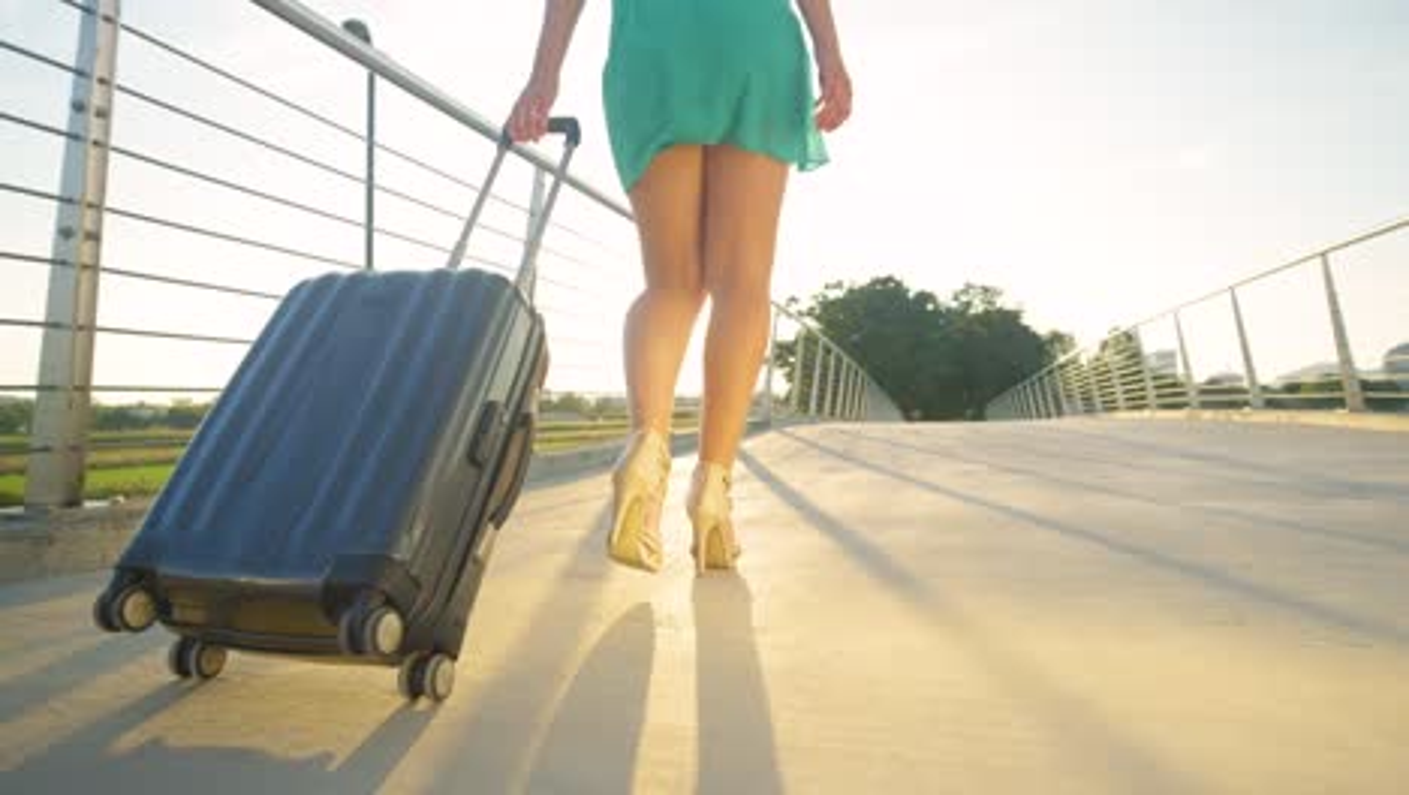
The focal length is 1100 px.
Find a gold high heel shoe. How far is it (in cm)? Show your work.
Pixel: (639, 501)
Edge pixels: (633, 567), (645, 429)
Apparent span = √((645 - 633)² + (567 - 429)²) = 139 px
True span ≈ 24.1 cm
Distance = focal length · true span / apparent span = 1100 · 24.1 / 139 = 190.7 cm
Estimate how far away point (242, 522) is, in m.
1.338
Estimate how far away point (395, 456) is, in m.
1.354
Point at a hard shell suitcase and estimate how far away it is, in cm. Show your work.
Pixel: (353, 474)
Edge pixels: (185, 673), (576, 124)
Apparent span = √((576 - 185)² + (673 - 124)²) = 674 px
True span ≈ 84.0 cm
Distance = focal length · true span / apparent span = 1100 · 84.0 / 674 = 137.1 cm
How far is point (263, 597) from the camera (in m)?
1.275
